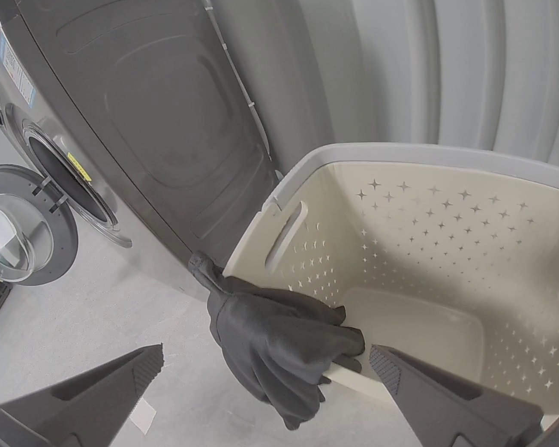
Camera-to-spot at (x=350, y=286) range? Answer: 51.0 cm
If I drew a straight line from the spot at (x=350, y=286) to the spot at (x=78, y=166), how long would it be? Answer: 59.3 cm
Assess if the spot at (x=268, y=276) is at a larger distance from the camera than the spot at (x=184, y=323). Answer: no
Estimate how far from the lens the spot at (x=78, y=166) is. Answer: 26.1 cm
